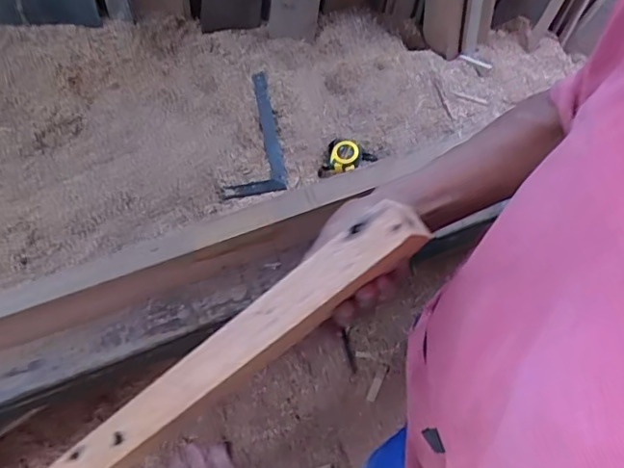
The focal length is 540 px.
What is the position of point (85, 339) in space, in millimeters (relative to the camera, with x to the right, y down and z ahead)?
(-345, 161, 823)

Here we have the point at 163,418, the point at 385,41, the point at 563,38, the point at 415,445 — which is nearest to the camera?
the point at 163,418

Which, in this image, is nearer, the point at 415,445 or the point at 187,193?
the point at 415,445

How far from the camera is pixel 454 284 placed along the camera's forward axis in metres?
0.469

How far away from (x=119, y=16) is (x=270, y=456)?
1.067m

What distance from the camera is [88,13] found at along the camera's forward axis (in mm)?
1141

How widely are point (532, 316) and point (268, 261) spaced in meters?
0.568

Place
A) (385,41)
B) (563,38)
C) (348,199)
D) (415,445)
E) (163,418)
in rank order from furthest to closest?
1. (563,38)
2. (385,41)
3. (348,199)
4. (415,445)
5. (163,418)

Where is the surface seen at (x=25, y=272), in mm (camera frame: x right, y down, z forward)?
(-565, 75, 1066)

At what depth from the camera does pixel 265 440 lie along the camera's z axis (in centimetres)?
133.6

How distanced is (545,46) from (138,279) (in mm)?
1132

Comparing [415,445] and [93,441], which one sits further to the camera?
[415,445]

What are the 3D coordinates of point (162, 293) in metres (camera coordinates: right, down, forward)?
(-0.229, 0.091, 0.828)

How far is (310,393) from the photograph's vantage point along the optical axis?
4.474ft

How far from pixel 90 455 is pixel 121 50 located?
0.926 metres

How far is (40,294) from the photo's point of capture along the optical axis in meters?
0.741

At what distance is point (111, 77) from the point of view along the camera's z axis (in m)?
1.161

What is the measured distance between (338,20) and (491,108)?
15.44 inches

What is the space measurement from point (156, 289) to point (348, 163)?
46.7 centimetres

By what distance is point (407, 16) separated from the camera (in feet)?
4.075

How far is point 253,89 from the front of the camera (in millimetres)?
1166

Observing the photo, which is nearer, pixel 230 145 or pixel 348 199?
pixel 348 199

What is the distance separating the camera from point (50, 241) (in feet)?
3.486
